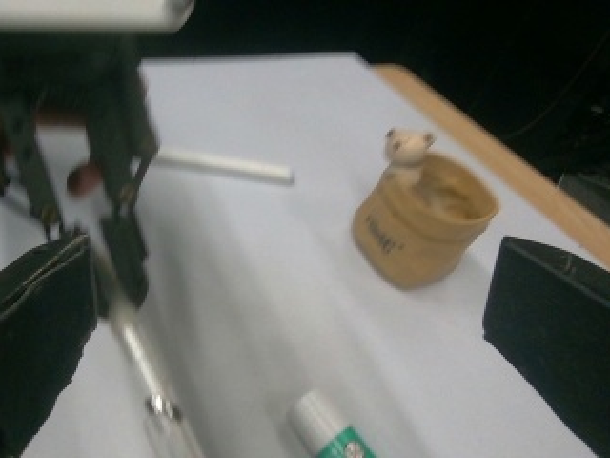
The true width of the tan pouch-shaped cup is seven centimetres.
